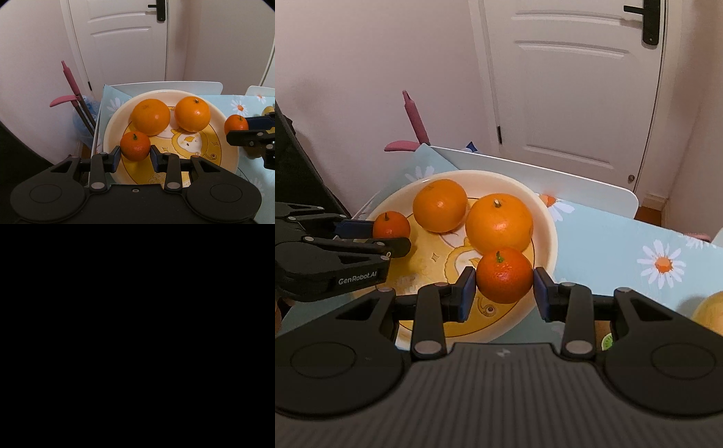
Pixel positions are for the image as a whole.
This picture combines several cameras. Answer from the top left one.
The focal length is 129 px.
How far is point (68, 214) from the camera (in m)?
0.036
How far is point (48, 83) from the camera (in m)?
0.648
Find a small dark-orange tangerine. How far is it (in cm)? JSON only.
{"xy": [135, 146], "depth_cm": 14.0}
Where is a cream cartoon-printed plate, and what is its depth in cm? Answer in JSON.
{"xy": [228, 148], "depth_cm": 15.7}
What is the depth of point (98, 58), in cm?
103.3
